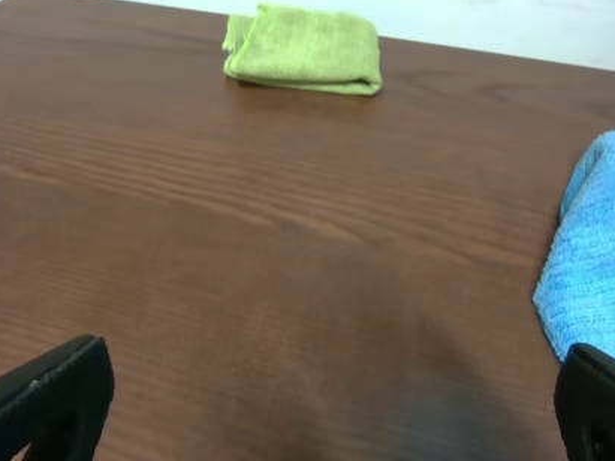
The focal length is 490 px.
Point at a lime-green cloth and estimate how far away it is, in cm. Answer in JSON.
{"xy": [300, 48], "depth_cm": 47.3}
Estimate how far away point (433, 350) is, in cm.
26.6
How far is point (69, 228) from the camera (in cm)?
31.9
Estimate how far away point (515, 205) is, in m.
0.363
